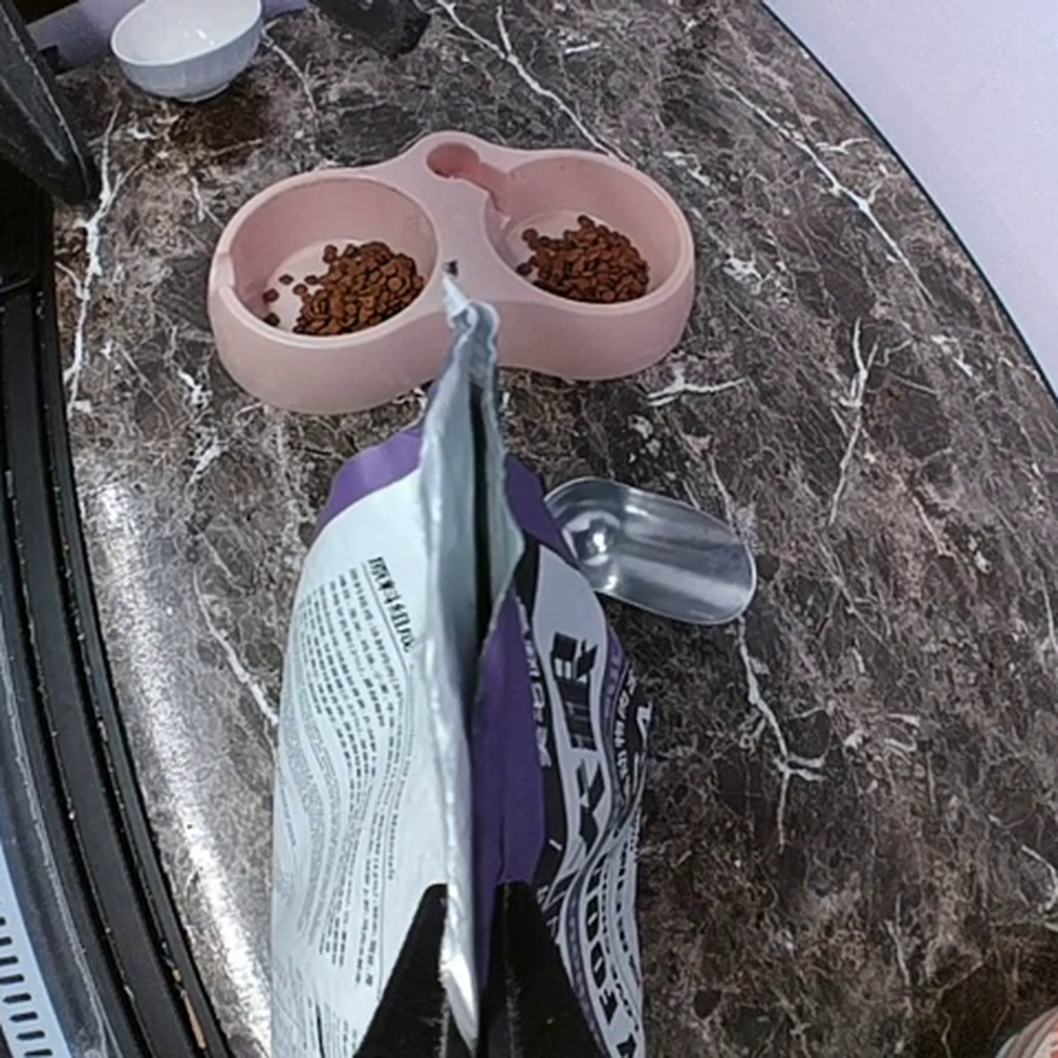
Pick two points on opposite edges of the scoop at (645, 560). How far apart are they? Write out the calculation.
Physical span ≈ 5.5 cm
Opposite edges: (631, 603), (666, 498)
Span in pixels = √((666 − 631)² + (603 − 498)²) = 111 px
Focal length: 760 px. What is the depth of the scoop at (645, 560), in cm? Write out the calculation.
Depth = focal length × physical span ÷ span in pixels = 760 × 5.5 ÷ 111 = 37.7 cm
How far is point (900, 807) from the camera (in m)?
0.375
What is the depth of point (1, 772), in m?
0.338
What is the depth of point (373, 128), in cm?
50.8
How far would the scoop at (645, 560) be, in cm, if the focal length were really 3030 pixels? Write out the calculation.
Depth = focal length × physical span ÷ span in pixels = 3030 × 5.5 ÷ 111 = 150.1 cm
